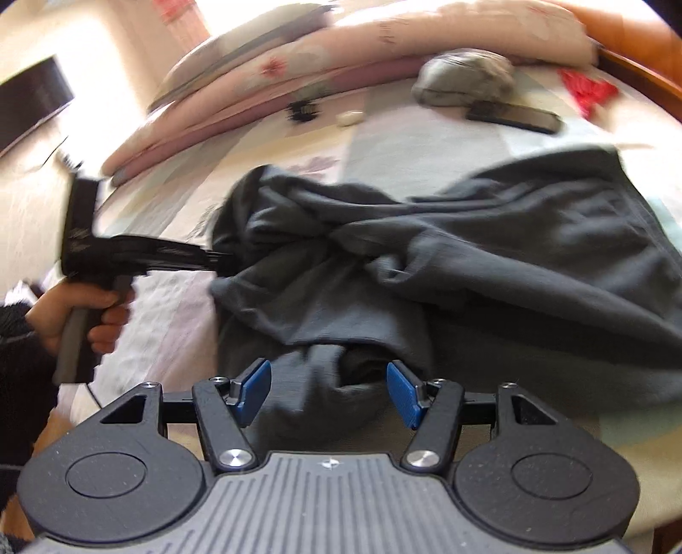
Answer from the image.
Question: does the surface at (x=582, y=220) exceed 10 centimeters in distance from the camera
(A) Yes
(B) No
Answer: A

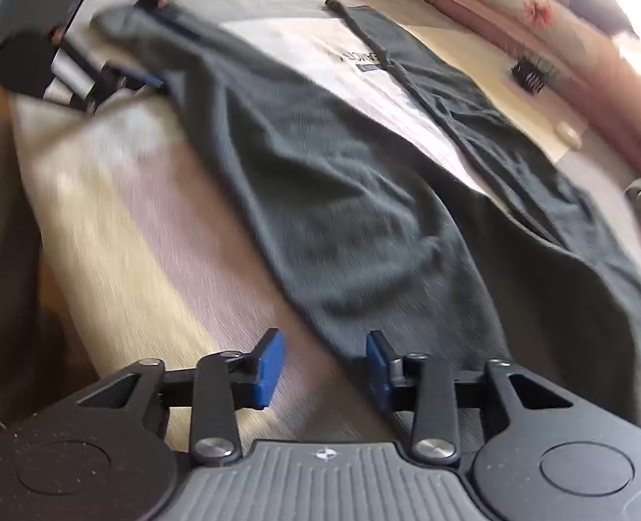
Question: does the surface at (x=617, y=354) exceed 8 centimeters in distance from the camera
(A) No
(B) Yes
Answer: B

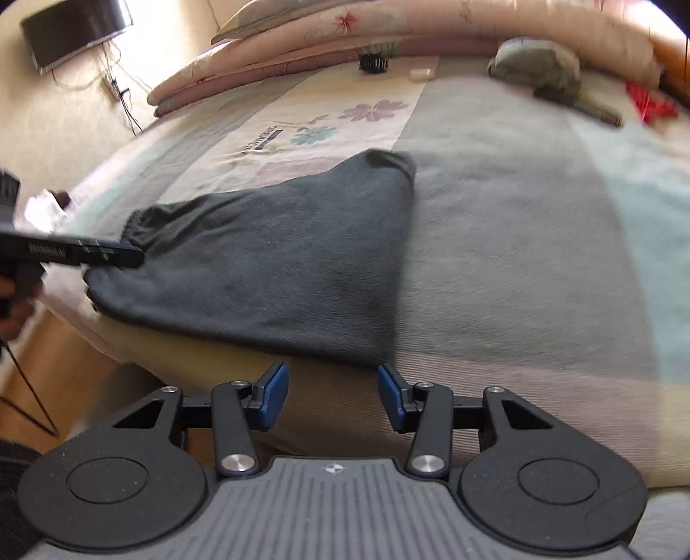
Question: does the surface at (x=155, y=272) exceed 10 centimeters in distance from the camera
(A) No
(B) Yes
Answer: B

